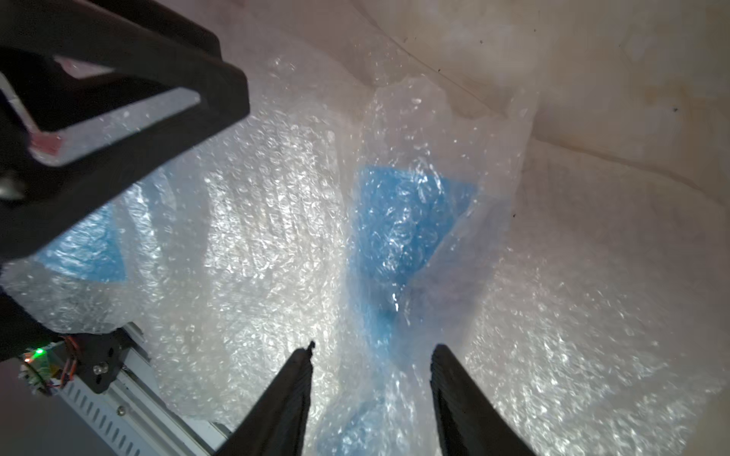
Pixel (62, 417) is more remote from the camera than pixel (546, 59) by 114 mm.
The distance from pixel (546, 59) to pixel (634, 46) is 54 mm.
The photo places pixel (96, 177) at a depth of 78 mm.
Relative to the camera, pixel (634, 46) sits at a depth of 176 mm.
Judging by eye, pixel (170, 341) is 192 mm from the camera.
